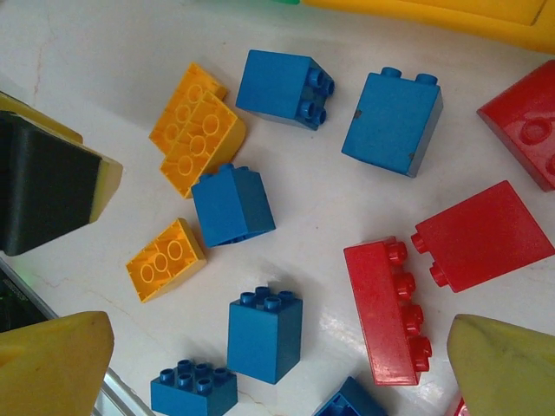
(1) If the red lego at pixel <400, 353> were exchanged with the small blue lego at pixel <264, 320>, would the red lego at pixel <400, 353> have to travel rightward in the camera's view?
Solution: no
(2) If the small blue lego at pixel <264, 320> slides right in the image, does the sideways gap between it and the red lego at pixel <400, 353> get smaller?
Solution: yes
